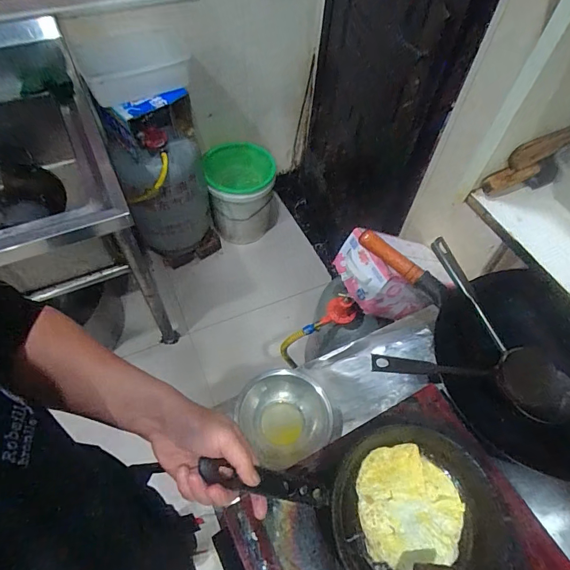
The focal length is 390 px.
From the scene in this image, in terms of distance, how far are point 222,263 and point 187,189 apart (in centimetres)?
58.2

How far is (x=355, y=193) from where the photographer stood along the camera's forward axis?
1.771 metres

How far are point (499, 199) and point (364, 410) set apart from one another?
1.311ft

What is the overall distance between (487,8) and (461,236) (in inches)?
18.31

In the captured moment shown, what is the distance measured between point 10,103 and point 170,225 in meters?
0.599

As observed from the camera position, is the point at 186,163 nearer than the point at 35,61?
No

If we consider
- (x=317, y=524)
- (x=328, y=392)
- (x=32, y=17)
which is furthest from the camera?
(x=32, y=17)

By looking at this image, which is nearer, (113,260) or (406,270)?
(406,270)

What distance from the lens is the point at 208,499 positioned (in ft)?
1.304

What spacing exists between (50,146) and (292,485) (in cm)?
125.2

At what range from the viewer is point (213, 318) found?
65.22 inches

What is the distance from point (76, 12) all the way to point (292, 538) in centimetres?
132.2

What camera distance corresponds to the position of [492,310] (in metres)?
0.717

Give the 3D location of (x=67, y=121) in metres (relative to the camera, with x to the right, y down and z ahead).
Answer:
(-0.641, -0.481, 1.159)

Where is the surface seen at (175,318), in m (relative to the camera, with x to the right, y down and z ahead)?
(-0.452, 0.140, 1.628)

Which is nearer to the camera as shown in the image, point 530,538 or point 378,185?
point 530,538

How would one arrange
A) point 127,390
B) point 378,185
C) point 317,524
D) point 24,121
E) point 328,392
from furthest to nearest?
1. point 378,185
2. point 24,121
3. point 328,392
4. point 317,524
5. point 127,390

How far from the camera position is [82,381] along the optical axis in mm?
403

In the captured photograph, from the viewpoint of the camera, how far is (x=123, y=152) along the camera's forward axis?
3.888 ft

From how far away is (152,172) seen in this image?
48.54 inches

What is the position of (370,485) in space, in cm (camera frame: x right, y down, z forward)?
(10.9, 25.5, 50.1)

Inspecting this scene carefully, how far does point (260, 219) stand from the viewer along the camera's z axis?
176.2 cm

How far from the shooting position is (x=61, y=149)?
48.20 inches
